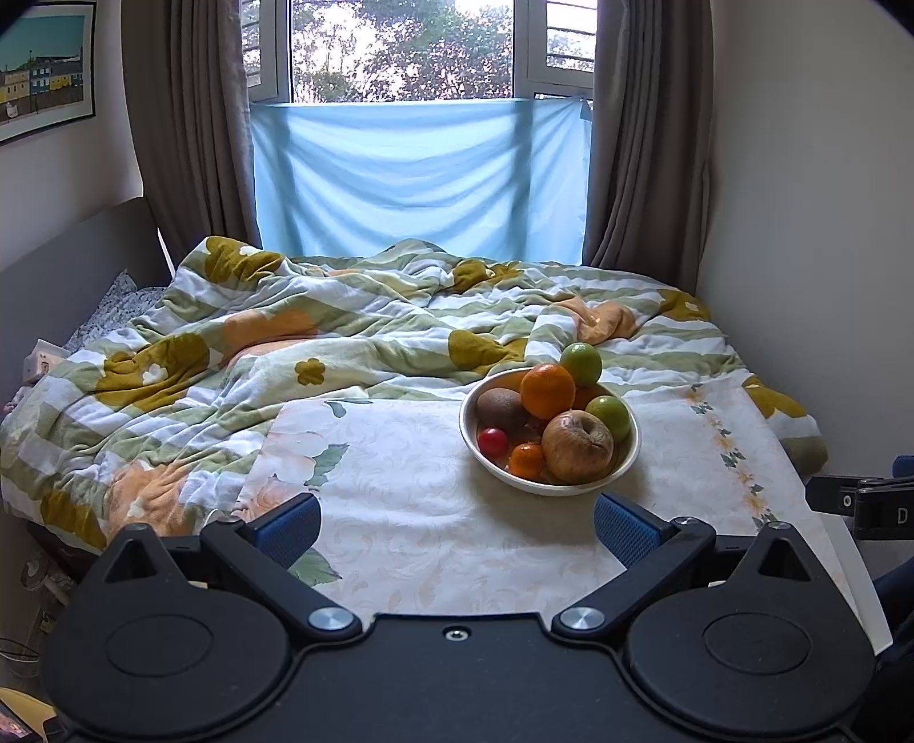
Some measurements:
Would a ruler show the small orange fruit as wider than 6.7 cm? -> no
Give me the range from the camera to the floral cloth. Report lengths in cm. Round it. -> It's about 39 cm away.
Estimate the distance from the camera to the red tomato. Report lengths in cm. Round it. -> I'd estimate 43 cm.
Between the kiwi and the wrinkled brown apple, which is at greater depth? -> Looks like the kiwi.
